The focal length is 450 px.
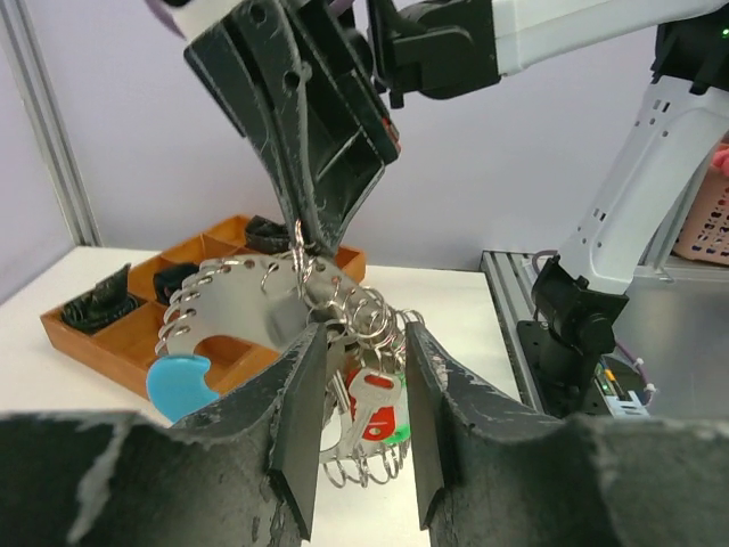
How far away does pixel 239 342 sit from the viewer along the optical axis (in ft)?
1.669

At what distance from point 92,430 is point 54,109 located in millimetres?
865

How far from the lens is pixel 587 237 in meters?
0.437

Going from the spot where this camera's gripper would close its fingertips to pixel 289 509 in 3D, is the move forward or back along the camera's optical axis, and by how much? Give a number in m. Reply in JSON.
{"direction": "back", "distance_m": 0.071}

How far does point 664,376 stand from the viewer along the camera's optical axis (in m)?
0.548

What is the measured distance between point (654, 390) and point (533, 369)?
0.464 feet

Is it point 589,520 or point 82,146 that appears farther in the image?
point 82,146

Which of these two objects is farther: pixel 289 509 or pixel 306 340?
pixel 306 340

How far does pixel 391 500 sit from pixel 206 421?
379 millimetres

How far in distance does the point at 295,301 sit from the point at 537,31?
0.825ft

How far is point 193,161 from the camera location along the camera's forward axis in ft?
2.428

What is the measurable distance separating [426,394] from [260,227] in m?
0.642

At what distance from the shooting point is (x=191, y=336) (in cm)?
19.4

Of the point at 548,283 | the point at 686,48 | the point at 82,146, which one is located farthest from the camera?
the point at 82,146

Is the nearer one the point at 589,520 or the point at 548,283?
the point at 589,520

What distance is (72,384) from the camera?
0.501m

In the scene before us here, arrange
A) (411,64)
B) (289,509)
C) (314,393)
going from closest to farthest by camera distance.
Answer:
(289,509), (314,393), (411,64)

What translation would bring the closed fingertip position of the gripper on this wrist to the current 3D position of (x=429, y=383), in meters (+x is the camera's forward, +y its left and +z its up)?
(-0.058, -0.014, -0.004)

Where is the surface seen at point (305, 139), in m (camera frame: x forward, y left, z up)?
(0.193, 0.029, 0.058)

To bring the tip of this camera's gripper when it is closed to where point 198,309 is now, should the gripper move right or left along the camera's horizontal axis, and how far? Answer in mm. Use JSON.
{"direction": "left", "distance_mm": 72}

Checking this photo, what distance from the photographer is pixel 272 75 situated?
7.83 inches

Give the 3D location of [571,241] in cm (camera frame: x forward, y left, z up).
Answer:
(45.8, -20.7, 3.3)

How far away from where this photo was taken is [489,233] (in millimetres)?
784

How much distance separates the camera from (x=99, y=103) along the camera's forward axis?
695 millimetres

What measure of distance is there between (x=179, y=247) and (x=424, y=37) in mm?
533

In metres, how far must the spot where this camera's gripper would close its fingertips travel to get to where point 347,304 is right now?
0.044

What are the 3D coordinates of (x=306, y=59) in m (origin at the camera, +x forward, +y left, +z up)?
(0.210, 0.031, 0.101)
